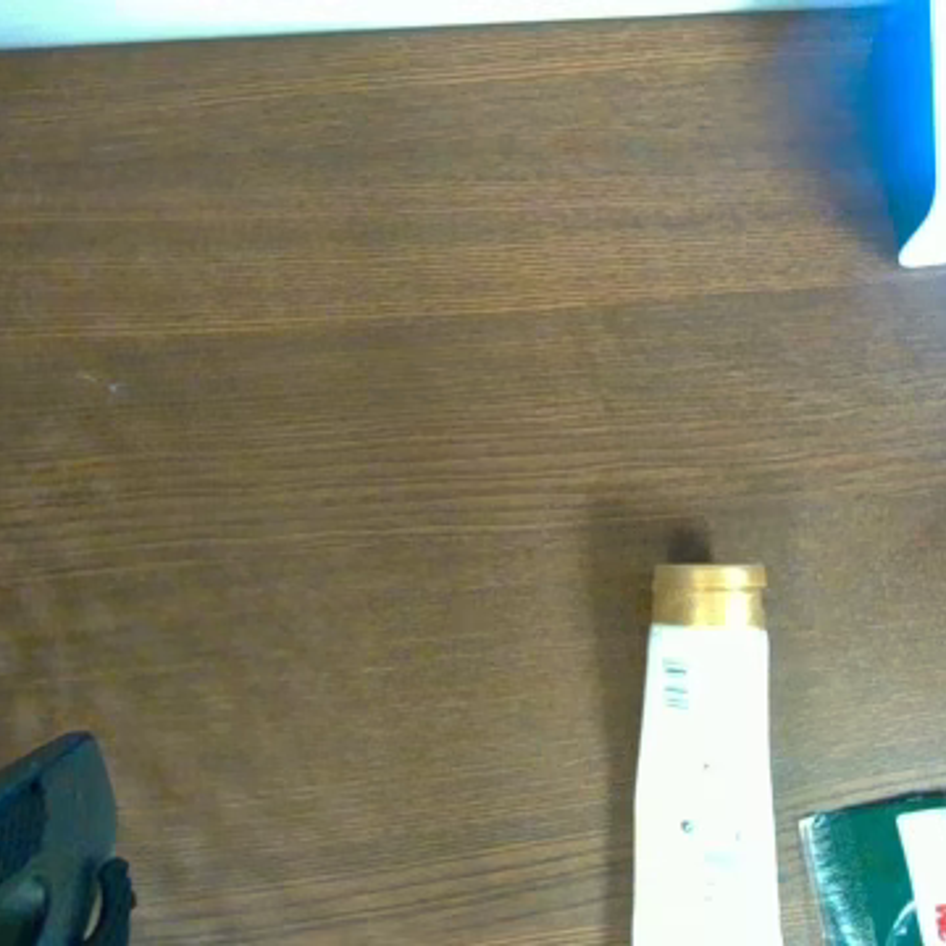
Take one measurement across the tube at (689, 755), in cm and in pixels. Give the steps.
Actual size: about 5.3 cm
Edge pixels: (639, 755), (768, 755)
Apparent size = 768 - 639 = 129 px
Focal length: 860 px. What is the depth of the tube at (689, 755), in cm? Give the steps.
Distance from the camera = focal length * actual size / apparent size = 860 * 5.3 / 129 = 35.3 cm
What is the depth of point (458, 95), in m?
0.42
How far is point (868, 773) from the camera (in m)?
0.39
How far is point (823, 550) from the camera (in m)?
0.40
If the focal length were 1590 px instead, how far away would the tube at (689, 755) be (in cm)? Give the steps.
Distance from the camera = focal length * actual size / apparent size = 1590 * 5.3 / 129 = 65.3 cm
